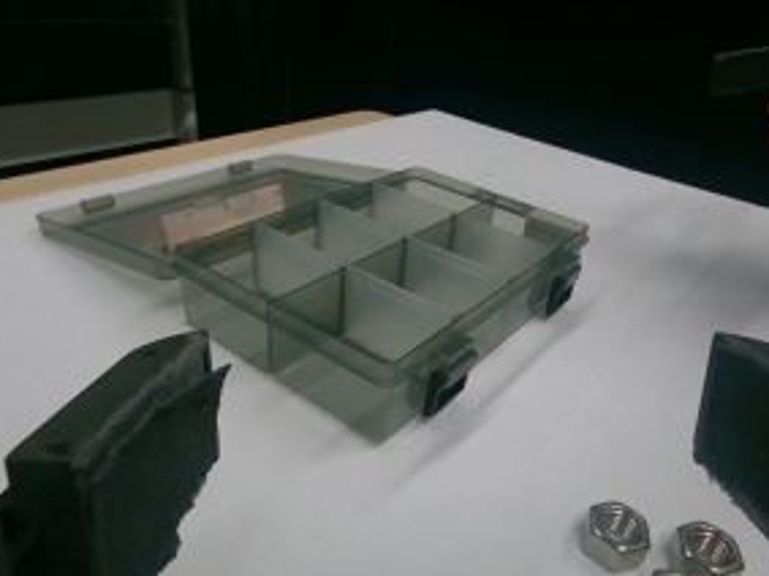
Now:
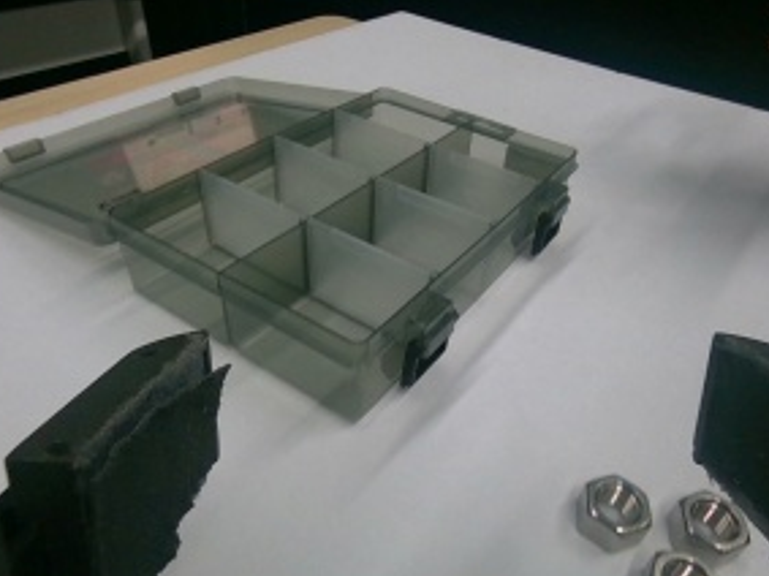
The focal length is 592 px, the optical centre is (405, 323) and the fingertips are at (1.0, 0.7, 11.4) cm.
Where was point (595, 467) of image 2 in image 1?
[600, 496]
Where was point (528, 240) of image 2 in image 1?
[542, 303]
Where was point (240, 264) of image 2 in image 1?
[287, 298]
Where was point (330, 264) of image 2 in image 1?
[363, 306]
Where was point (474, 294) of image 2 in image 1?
[491, 345]
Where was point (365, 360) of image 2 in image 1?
[394, 381]
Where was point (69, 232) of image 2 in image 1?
[135, 268]
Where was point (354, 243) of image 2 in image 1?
[386, 286]
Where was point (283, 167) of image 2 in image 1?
[325, 225]
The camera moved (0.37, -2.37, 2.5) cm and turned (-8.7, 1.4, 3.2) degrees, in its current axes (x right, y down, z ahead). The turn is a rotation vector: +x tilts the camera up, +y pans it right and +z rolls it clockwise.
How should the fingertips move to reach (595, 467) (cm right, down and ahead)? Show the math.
Match in image 1: (600, 496)
Lens distortion: small
Without the rotation = (600, 496) rotated by (8.7, -1.4, -3.2) degrees = (585, 391)
Parallax in y = 391 - 467 = -76 px
Pixels from centre = 391 - 323 = 68 px
Depth = (focal length · move down - pixels from centre · move ahead) / parallax = (592 · (-2.37) - 68 · 2.5) / (-76) = (-1403.04 - 170) / (-76) = -1573.04 / (-76) = 20.7 cm
Right of the camera = (x - centre x) · depth / focal length = (595 - 405) · 20.7 / 592 = 6.6 cm
Down from the camera = (y - centre y) · depth / focal length = (467 - 323) · 20.7 / 592 = 5.0 cm
Offset = (right, down, depth) - fingertips = (6.6, 5.0, 20.7) - (1.0, 0.7, 11.4) = (5.6, 4.3, 9.3) cm
Between the fingers? no
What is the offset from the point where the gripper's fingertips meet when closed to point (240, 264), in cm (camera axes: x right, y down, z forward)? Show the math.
Match in image 1: (287, 298)
Lens distortion: small
Without the rotation = (287, 298) rotated by (8.7, -1.4, -3.2) degrees = (266, 214)
Parallax in y = 214 - 264 = -50 px
Pixels from centre = 214 - 323 = -109 px
Depth = (focal length · move down - pixels from centre · move ahead) / parallax = (592 · (-2.37) - (-109) · 2.5) / (-50) = (-1403.04 - (-272.5)) / (-50) = -1130.54 / (-50) = 22.6 cm
Right of the camera = (x - centre x) · depth / focal length = (240 - 405) · 22.6 / 592 = -6.3 cm
Down from the camera = (y - centre y) · depth / focal length = (264 - 323) · 22.6 / 592 = -2.3 cm
Offset = (right, down, depth) - fingertips = (-6.3, -2.3, 22.6) - (1.0, 0.7, 11.4) = (-7.3, -3.0, 11.2) cm
Between the fingers? no
